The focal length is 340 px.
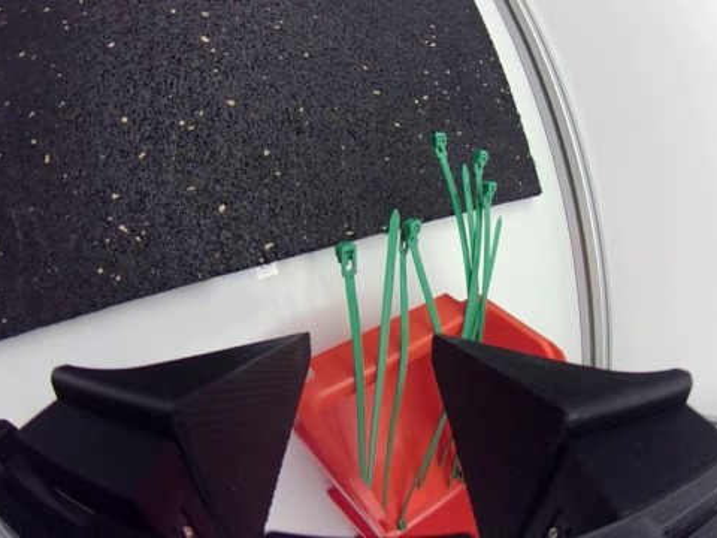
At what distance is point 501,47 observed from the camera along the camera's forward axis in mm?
352

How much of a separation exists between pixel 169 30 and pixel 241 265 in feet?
0.589

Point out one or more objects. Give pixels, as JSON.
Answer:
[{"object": "red box", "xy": [510, 342]}, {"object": "cable ties", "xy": [404, 304]}]

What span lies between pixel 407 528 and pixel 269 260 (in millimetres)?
279

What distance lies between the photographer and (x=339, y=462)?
0.490 feet

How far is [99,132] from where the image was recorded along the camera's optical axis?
0.154m

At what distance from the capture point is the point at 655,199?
0.309 m

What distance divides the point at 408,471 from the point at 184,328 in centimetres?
21.9

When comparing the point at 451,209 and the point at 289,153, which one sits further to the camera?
the point at 451,209

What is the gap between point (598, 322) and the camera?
394mm

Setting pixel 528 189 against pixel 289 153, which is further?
pixel 528 189

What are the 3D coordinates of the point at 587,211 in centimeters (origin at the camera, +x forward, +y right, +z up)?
(37.2, 30.3, 7.3)

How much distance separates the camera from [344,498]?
0.225 m

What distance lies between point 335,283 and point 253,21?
0.689ft

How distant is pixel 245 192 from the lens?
0.661 ft

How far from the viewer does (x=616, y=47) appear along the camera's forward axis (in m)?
0.277

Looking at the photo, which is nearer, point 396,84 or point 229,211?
point 229,211

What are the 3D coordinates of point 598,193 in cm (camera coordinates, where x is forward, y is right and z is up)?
(38.3, 33.6, 10.3)
